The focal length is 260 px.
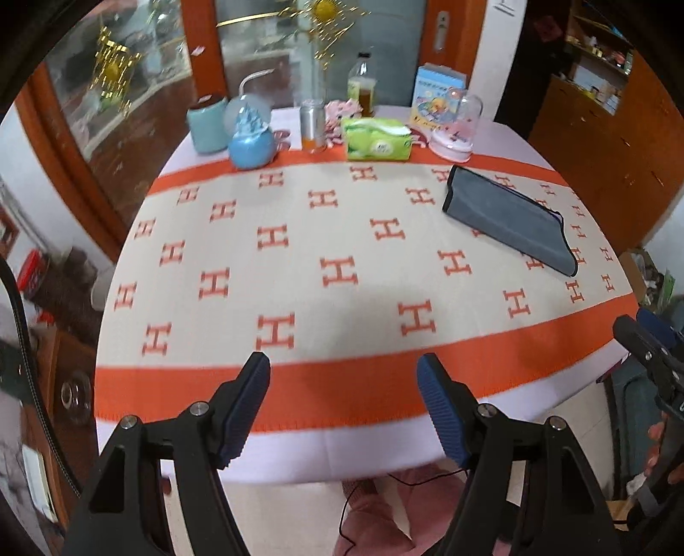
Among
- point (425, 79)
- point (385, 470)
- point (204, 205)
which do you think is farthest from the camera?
point (425, 79)

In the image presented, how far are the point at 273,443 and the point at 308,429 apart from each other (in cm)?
4.2

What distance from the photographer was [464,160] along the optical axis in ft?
1.68

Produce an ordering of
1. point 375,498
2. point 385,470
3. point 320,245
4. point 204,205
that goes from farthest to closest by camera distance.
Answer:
point 375,498 > point 204,205 > point 320,245 > point 385,470

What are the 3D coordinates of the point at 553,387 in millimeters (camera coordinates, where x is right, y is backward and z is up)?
(309, -268, -141)

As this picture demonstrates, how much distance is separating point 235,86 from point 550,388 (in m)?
1.05

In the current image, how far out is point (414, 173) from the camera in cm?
48.0

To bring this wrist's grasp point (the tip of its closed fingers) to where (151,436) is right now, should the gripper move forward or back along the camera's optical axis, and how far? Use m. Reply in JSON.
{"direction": "back", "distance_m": 0.071}

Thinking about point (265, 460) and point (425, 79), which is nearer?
point (265, 460)

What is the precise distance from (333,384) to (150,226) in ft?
1.43

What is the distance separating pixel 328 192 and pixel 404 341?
28.2cm

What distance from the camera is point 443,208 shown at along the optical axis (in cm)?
41.6

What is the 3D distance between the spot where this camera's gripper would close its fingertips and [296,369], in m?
0.17

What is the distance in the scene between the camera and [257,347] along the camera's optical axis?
29.6 centimetres

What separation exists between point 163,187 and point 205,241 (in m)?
0.25

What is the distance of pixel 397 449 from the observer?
243mm

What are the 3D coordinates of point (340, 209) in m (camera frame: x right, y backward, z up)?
(0.001, -0.414, 0.130)

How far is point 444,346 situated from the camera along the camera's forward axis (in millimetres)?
303

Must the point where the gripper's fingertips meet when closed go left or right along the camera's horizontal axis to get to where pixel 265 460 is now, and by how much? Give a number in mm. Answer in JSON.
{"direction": "left", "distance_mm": 80}

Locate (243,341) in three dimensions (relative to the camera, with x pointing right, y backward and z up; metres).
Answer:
(-0.116, -0.299, -0.063)

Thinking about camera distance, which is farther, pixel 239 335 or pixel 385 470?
pixel 239 335

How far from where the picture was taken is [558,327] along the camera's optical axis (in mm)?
315

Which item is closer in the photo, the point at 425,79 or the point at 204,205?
the point at 204,205

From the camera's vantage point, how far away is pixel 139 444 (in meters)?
0.05

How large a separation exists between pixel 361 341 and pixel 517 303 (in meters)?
0.25

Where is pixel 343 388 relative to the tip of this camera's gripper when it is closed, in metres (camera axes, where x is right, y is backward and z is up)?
(0.003, -0.146, -0.074)

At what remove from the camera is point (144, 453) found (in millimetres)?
53
